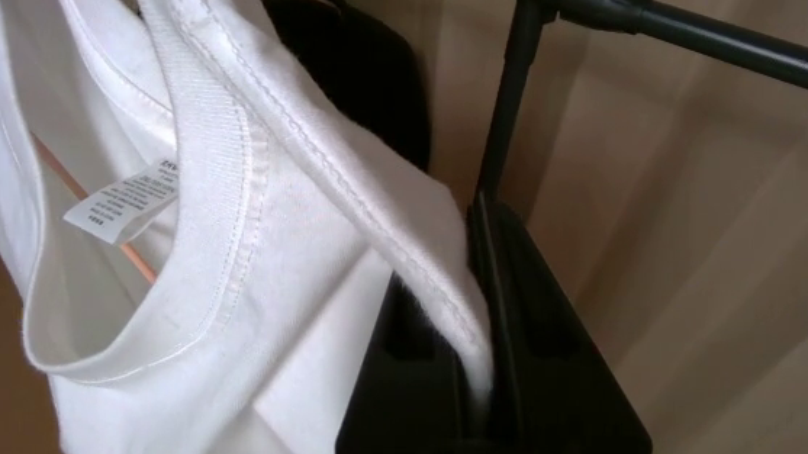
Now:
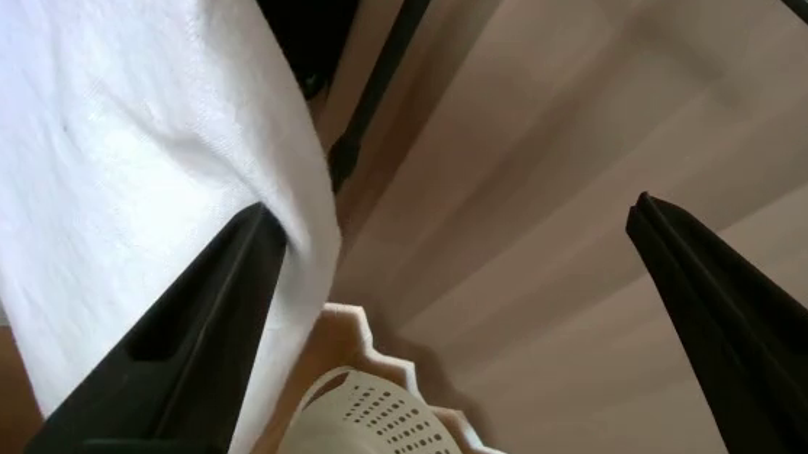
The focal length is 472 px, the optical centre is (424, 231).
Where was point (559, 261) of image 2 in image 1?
[700, 345]
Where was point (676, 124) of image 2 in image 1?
[775, 188]
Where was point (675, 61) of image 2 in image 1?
[749, 134]
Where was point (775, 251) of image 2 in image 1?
out of view
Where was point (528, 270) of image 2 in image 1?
[669, 360]
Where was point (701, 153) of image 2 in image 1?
out of view
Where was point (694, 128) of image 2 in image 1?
[796, 187]
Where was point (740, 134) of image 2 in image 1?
out of view
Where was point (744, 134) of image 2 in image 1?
out of view
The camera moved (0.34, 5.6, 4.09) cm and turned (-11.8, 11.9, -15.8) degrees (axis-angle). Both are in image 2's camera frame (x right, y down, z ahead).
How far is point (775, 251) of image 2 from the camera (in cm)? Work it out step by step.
Same point in image 1: out of view, so can't triangulate
Estimated depth ≈ 53.2 cm
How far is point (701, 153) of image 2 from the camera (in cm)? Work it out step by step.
Same point in image 1: out of view, so can't triangulate
Estimated depth ≈ 52.7 cm
